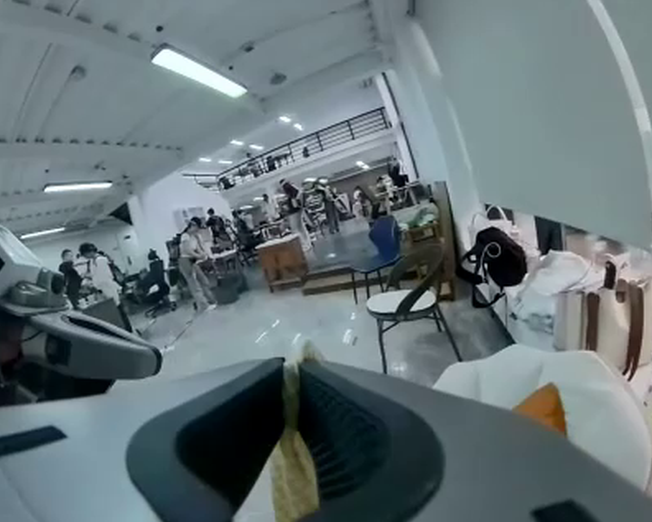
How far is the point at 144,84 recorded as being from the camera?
1843mm

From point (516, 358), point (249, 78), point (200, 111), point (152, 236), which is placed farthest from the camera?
point (152, 236)

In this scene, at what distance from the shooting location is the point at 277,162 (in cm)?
463.2

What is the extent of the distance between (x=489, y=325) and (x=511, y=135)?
1.221 meters

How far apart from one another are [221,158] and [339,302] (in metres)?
3.817

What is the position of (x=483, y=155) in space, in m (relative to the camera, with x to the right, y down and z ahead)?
(1.158, -0.738, 1.592)

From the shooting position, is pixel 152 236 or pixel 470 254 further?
pixel 152 236

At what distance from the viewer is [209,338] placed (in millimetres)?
2670

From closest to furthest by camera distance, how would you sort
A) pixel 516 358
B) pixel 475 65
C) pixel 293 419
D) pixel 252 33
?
1. pixel 293 419
2. pixel 516 358
3. pixel 475 65
4. pixel 252 33

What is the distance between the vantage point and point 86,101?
1.594 meters

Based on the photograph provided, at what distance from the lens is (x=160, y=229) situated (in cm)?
436.4

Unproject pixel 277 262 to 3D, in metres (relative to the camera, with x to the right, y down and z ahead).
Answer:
(-0.732, 0.028, 3.716)

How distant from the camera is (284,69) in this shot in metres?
2.550

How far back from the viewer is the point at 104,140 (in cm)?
245.1

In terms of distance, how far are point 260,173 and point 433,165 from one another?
334.2 cm

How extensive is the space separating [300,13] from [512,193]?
234.4 cm

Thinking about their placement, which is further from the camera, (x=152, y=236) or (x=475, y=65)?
(x=152, y=236)

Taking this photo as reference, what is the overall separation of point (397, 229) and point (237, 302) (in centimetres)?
272.1

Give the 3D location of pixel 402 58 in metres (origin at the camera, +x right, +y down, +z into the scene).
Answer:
(0.814, -1.979, 2.008)

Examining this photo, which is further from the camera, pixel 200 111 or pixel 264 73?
pixel 200 111

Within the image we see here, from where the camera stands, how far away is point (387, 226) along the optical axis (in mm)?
2375

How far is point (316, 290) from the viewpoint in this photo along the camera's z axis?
3.287m

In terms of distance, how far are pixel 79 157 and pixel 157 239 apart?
2.215 m
